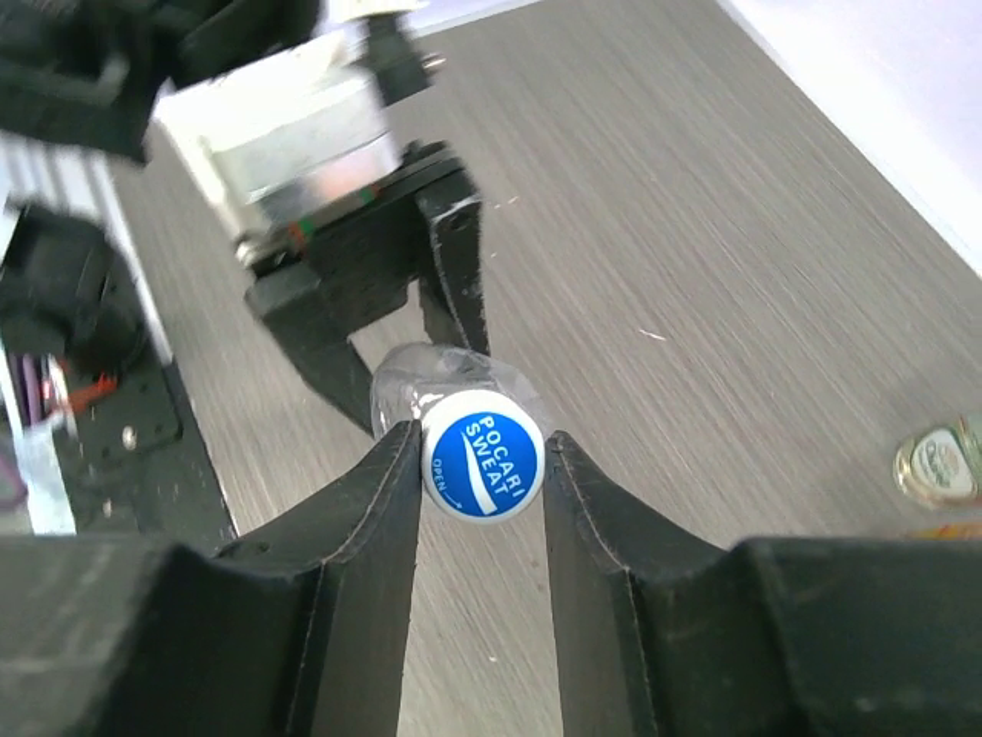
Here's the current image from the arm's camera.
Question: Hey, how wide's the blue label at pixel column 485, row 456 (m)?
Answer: Approximately 0.024 m

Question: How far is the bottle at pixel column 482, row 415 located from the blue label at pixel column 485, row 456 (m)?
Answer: Approximately 0.009 m

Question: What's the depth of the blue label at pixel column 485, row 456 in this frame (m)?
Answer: Approximately 0.136 m

